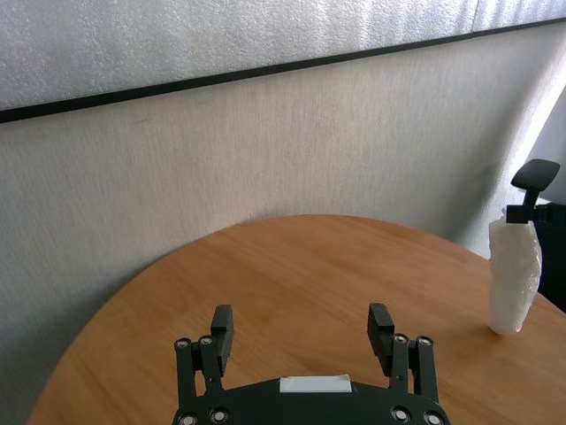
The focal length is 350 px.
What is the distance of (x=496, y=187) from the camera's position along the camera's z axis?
4.093 ft

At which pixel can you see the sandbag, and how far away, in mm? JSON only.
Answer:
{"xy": [513, 279], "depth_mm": 355}

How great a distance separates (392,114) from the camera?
0.711m

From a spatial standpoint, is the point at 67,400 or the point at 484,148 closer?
the point at 67,400

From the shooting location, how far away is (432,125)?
2.671 ft

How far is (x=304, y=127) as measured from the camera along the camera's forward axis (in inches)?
23.25

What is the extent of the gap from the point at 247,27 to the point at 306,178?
0.941 ft

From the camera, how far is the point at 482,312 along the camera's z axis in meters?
0.419

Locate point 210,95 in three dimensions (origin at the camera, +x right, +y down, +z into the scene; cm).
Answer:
(-9.3, -16.3, 46.8)

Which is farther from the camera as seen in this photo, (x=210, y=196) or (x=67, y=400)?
(x=210, y=196)

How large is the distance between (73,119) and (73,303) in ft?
0.846

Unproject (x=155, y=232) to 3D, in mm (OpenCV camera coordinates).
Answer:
(-183, 24, 513)

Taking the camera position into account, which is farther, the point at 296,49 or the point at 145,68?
the point at 296,49

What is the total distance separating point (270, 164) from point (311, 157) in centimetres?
9.1

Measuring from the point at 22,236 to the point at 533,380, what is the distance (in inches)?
23.00

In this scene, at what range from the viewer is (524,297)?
1.186ft

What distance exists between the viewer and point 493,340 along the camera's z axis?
386 millimetres

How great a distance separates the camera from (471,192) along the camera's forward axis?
1.136 metres
